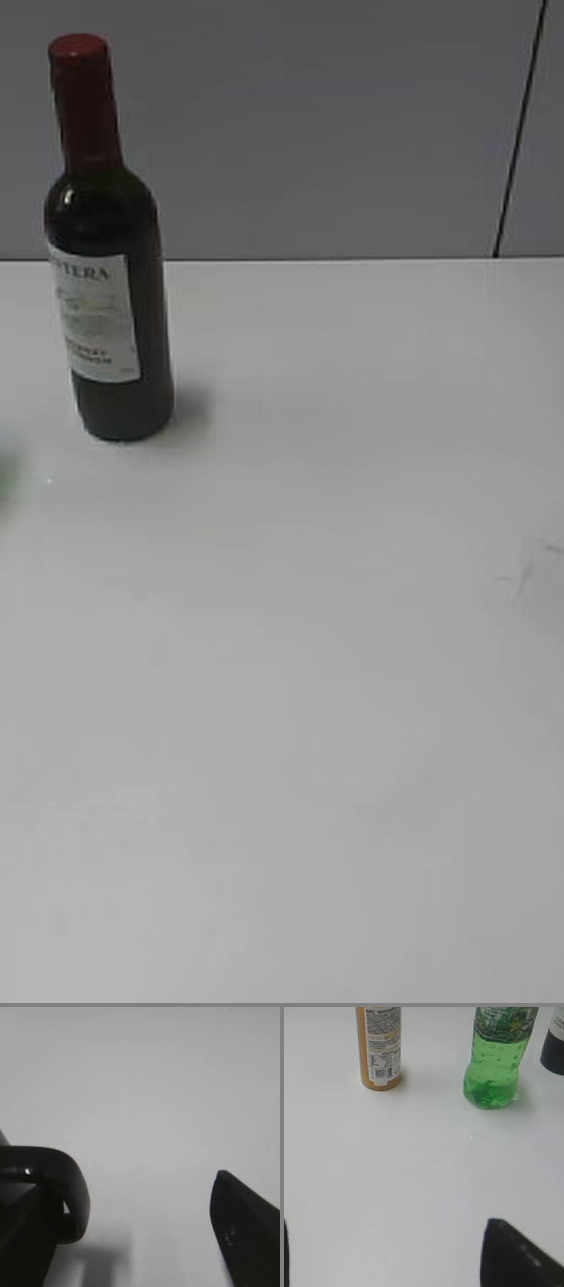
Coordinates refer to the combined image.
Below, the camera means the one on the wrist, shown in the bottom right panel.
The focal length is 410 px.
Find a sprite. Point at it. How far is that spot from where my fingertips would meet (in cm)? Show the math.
Where the fingertips would meet: pixel (383, 1250), depth ≈ 12.0 cm
Sprite: pixel (501, 1030), depth ≈ 41.0 cm
Forward = object depth - fingertip depth = 41.0 - 12.0 = 29.0 cm
Right of the fingertips ≈ 12.2 cm
Down from the fingertips ≈ -14.0 cm
Total distance = sqrt(forward^2 + right^2 + down^2) = sqrt(29.0^2 + 12.2^2 + (-14.0)^2) = 34.4 cm
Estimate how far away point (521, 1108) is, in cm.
49.5
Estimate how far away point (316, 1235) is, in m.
0.383
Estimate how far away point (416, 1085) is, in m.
0.532
